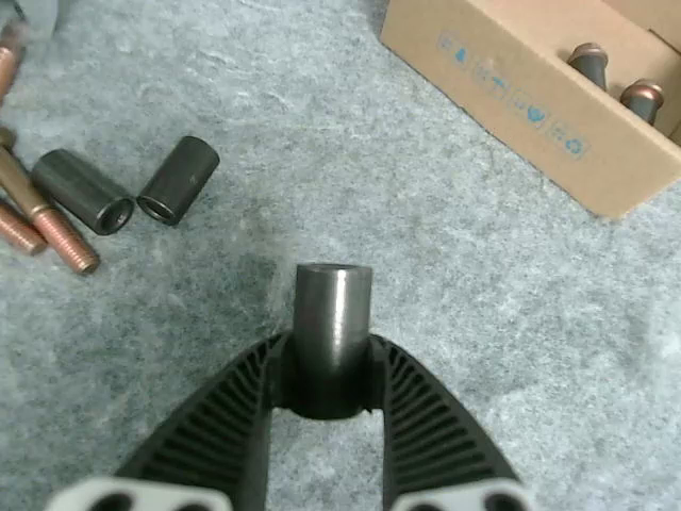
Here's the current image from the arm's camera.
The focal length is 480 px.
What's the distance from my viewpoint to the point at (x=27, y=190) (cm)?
18.1 cm
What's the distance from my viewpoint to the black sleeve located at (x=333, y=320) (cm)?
11.0 cm
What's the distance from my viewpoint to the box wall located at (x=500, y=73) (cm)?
21.7 cm
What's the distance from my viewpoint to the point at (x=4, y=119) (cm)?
19.9 cm
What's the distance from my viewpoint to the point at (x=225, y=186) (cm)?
20.3 cm
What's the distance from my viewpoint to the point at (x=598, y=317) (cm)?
20.8 cm
